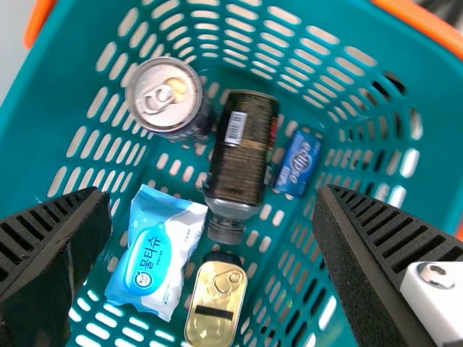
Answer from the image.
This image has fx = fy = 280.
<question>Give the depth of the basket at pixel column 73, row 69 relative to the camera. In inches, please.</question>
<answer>The depth is 7 inches.</answer>
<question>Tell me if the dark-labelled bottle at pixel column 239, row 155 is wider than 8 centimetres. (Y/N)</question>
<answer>N</answer>
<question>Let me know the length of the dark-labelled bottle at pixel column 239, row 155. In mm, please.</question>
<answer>close to 165 millimetres</answer>
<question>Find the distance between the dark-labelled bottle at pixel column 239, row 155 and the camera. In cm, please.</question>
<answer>Roughly 29 centimetres.</answer>
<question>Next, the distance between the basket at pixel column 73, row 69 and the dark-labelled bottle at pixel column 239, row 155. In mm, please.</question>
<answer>Around 163 millimetres.</answer>
